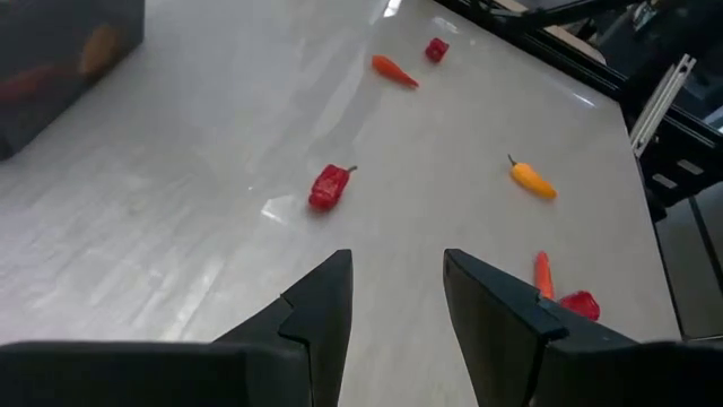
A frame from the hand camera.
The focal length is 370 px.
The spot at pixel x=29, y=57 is 56 millimeters above the table.
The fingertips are 141 millimeters off the table.
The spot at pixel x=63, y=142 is 0 millimeters above the table.
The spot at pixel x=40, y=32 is 65 millimeters above the table.
